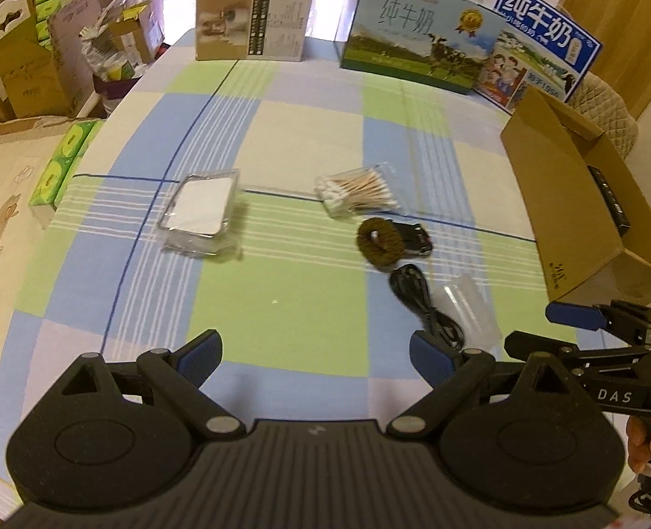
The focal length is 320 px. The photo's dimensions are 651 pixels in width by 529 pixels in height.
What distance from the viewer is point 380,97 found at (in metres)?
0.457

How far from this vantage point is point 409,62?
0.477 meters

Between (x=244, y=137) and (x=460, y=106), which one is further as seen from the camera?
(x=460, y=106)

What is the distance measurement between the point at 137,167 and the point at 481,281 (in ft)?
1.332

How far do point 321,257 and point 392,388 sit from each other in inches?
5.30

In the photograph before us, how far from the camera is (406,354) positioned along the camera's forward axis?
0.264 meters

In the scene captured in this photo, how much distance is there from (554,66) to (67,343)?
84.9cm

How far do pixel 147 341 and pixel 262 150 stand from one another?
0.800 ft

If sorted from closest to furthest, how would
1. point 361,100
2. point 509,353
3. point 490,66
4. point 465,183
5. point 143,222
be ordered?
point 509,353 < point 143,222 < point 465,183 < point 361,100 < point 490,66

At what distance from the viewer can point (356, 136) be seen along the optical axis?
1.291 feet

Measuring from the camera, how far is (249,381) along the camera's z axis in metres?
0.227

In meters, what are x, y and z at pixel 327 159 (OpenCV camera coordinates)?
(0.003, -0.124, 0.362)

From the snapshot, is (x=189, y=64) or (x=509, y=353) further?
(x=189, y=64)

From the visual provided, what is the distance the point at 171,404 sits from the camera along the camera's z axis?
0.067 metres

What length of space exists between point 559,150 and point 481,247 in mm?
192

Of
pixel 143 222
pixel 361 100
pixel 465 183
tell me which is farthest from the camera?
pixel 361 100

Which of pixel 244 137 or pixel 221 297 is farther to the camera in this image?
pixel 244 137

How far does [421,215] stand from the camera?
34.8 centimetres

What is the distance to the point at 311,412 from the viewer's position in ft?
0.737

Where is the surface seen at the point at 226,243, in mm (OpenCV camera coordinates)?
(-83, -17, 257)

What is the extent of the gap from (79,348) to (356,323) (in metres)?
0.244

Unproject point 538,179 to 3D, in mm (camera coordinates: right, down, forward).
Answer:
(311, -121, 374)

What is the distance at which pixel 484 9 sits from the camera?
36.0 cm
